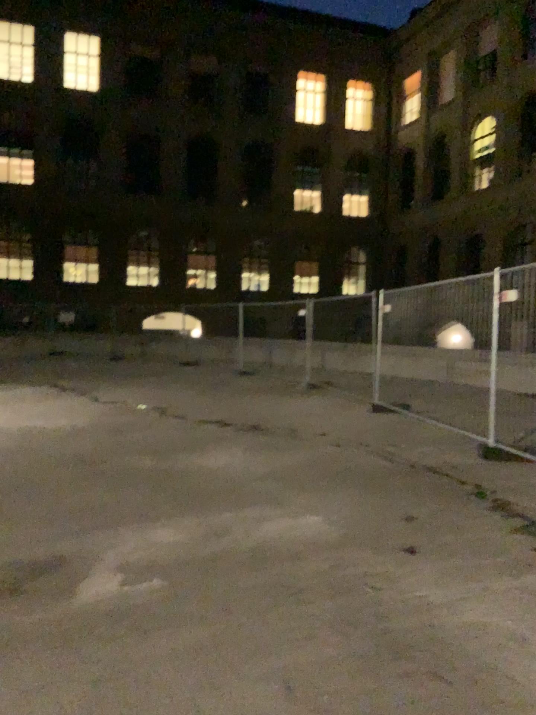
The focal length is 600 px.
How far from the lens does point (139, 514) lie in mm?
4074

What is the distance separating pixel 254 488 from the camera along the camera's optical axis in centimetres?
474

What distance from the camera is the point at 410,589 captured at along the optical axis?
2.93 meters

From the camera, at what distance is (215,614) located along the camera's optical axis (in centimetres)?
263

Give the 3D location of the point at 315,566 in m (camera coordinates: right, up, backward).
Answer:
(0.26, -1.16, -3.19)

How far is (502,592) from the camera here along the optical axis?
9.60ft

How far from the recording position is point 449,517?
13.5 feet

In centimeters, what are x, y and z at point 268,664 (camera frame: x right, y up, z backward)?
(0, -118, -224)

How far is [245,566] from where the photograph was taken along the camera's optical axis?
3.18 meters

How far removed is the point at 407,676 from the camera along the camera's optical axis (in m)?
2.17

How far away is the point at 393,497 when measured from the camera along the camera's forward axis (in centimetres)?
457

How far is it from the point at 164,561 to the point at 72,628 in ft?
2.58

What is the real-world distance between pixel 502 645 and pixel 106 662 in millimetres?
1563

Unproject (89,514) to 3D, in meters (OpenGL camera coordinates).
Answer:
(-1.21, -1.11, -4.06)
